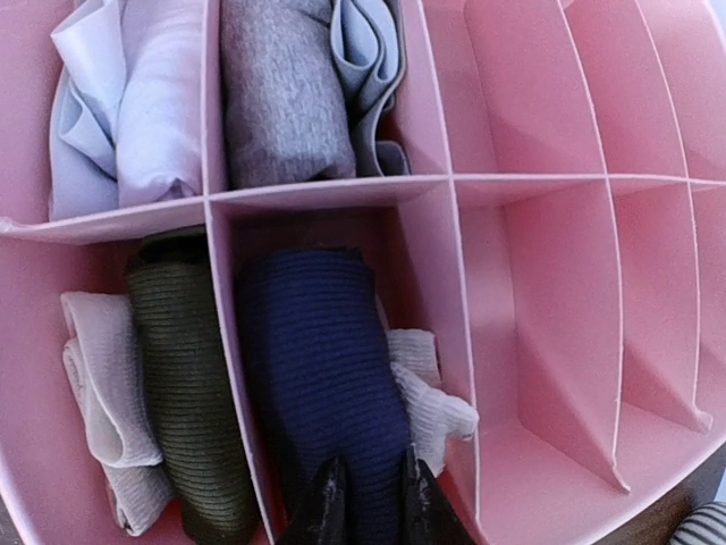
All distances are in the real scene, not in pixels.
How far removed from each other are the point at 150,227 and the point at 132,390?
49mm

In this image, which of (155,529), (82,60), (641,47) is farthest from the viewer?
(641,47)

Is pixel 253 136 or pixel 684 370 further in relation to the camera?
pixel 684 370

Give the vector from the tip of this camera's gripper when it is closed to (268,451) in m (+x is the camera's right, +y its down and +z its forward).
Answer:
(-0.030, -0.004, 0.005)

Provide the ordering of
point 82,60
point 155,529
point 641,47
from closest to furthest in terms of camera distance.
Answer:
point 82,60, point 155,529, point 641,47

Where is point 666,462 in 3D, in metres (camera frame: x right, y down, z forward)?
(0.120, 0.077, 0.109)

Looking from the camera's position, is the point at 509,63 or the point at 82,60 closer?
the point at 82,60

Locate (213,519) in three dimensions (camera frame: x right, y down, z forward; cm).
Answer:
(-4.9, 7.8, 9.7)

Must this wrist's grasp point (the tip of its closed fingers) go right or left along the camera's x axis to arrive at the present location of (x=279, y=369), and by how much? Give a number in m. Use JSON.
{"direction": "left", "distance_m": 0.024}

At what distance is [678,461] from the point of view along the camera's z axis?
0.11 meters

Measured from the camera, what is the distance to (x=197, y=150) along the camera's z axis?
88 millimetres

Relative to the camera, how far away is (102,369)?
3.41 inches

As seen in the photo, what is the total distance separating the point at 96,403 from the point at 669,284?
219 mm

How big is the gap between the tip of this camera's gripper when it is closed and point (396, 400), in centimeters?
2.2

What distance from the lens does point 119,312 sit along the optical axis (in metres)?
0.10

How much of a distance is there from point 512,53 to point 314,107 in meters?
0.10

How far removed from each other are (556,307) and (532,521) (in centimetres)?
8.3

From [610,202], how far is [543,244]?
4.1 cm

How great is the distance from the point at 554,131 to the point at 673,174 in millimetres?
62

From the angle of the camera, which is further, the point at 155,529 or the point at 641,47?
the point at 641,47

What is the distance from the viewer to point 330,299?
10.1cm

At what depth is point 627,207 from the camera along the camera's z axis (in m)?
0.16

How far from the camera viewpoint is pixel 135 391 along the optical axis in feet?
0.32

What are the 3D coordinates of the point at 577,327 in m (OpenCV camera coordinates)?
(0.079, 0.022, 0.130)

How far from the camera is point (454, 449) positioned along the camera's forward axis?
10.9 centimetres

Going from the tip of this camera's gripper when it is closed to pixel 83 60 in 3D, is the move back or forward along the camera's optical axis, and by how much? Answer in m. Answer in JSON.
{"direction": "back", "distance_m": 0.017}

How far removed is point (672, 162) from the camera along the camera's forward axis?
12.6 cm
